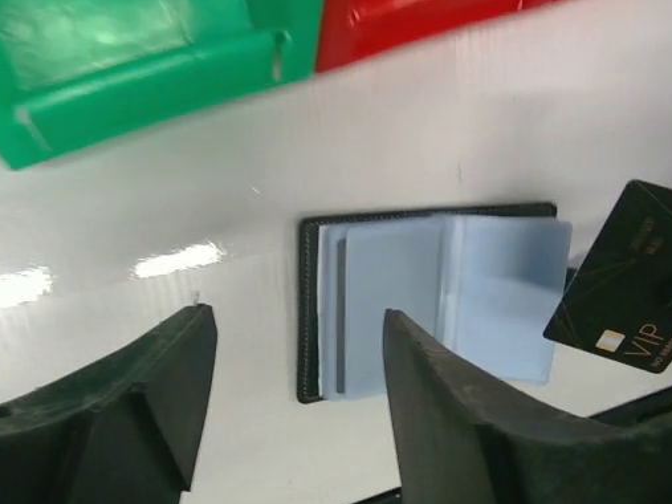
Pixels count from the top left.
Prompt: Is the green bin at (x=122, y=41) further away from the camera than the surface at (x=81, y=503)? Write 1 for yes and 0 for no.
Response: 1

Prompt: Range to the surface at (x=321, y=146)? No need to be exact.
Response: ~10 in

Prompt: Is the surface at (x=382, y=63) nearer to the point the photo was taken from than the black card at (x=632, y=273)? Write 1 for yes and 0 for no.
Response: 0

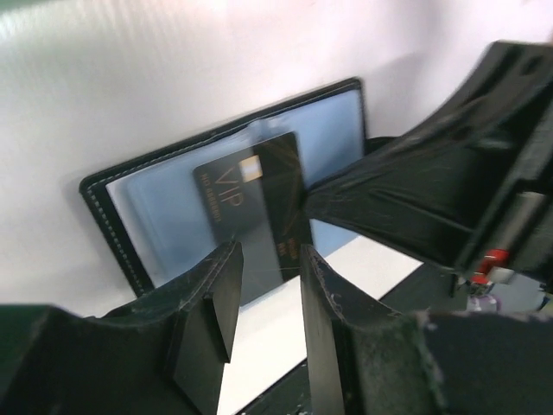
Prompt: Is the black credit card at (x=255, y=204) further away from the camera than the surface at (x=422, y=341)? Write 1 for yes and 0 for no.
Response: 1

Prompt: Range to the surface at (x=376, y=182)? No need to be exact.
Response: ~6 in

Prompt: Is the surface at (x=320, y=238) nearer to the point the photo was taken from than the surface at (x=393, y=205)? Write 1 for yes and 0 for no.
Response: 0

